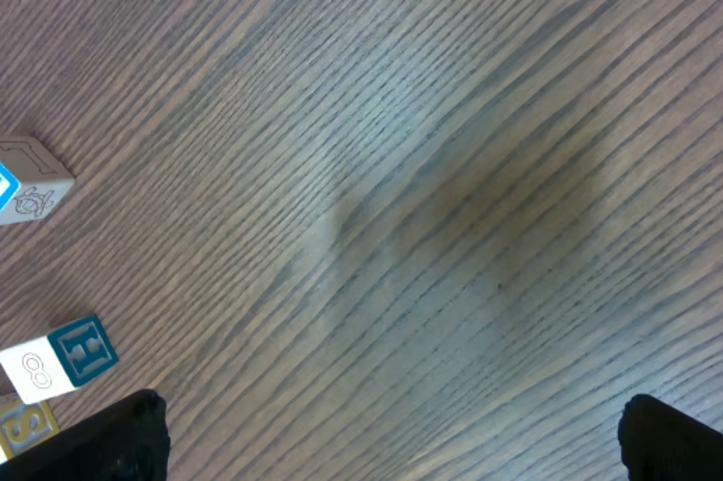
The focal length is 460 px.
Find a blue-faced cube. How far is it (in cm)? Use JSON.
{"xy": [18, 181], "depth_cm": 20.4}
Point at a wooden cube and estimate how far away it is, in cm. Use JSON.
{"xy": [6, 425], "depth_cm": 23.9}
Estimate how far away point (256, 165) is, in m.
0.216
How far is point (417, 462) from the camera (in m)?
0.240
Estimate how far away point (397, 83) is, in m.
0.201
